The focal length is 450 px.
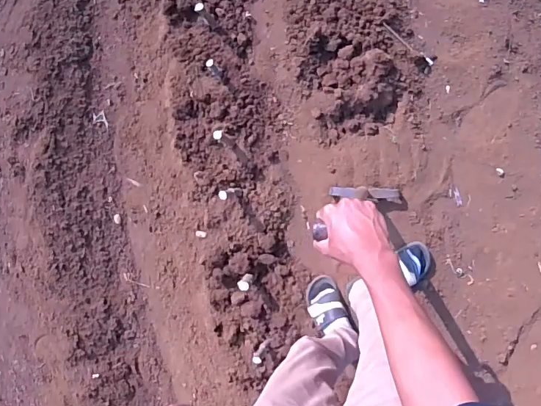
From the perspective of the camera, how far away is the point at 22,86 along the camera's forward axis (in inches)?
60.11

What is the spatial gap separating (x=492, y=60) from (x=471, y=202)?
1.460ft

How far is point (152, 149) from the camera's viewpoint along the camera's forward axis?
61.17 inches

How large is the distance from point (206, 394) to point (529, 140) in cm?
138.8

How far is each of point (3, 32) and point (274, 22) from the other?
1.193 metres

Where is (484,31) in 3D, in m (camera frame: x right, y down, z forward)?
(0.640, -0.532, 1.190)

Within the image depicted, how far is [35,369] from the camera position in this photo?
162.3 cm

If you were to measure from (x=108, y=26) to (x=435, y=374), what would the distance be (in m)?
1.747

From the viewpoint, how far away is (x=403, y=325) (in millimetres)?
447

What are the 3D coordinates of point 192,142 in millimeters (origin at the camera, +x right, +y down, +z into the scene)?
(-245, -190, 1398)

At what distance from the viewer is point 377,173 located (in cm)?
127.5

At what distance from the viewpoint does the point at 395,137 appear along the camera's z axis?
4.190 ft

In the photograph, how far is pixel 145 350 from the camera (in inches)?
65.48

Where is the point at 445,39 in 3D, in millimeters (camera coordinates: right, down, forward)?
(534, -514, 1258)

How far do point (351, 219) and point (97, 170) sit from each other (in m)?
1.305

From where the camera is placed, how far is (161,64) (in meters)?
1.488

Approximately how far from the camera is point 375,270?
523mm

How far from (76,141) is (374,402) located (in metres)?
1.437
